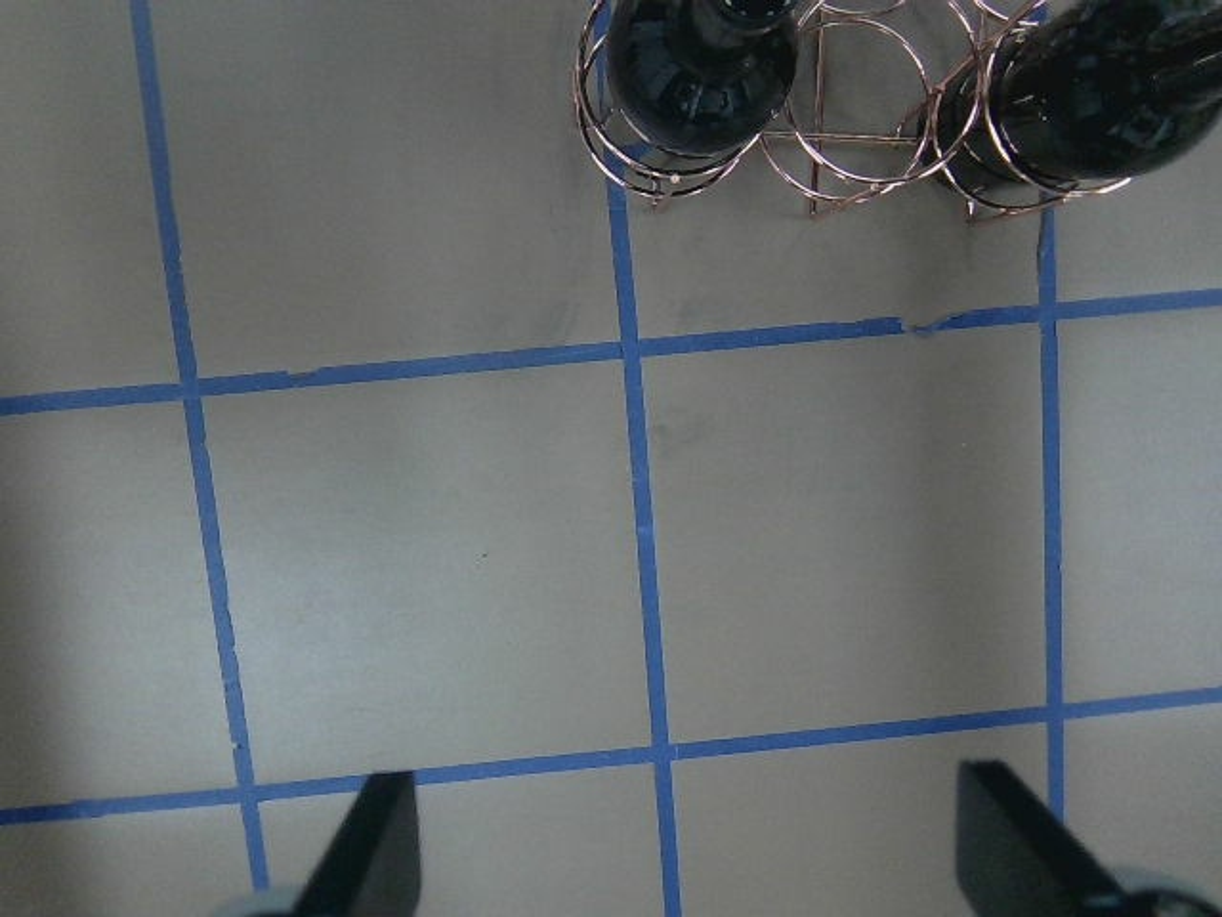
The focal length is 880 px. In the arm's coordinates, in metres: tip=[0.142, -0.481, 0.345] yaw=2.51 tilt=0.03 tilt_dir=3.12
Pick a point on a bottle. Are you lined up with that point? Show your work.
Bottle: at (697, 67)
Going straight down, the gripper lands at: (622, 515)
Gap right in the picture ≈ 0.022 m
Gap up in the picture ≈ 0.181 m
Picture right, in the arm's axes = (cos(yaw), sin(yaw)) = (cos(2.51), sin(2.51)) = (-0.807, 0.590)
Picture up, in the arm's axes = (-sin(yaw), cos(yaw)) = (-0.590, -0.807)
Move = gap right × picture right + gap up × picture up = 0.022 × (-0.807, 0.590) + 0.181 × (-0.590, -0.807) = (-0.125, -0.133) m
Goal = tip + move = (0.142, -0.481) + (-0.125, -0.133) = (0.017, -0.614) m
Distance to move = √((-0.125)² + (-0.133)²) = 0.183 m
Lined up (within 0.02 m)? 0.183 ≥ 0.02, so no
